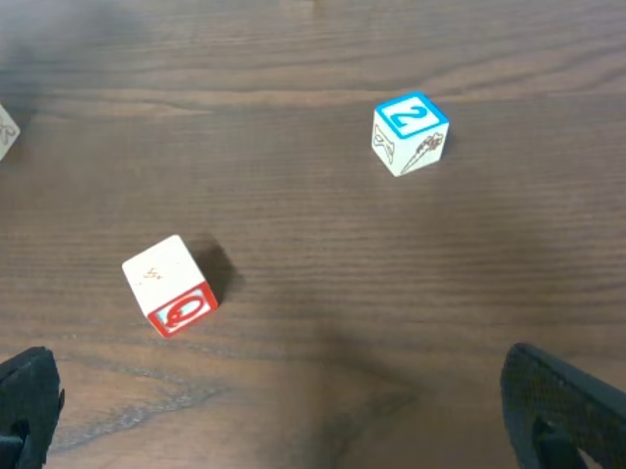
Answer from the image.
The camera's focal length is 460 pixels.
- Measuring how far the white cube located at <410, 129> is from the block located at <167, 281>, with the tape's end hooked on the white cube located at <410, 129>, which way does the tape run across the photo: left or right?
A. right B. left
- B. left
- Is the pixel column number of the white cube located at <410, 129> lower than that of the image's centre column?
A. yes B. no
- B. no
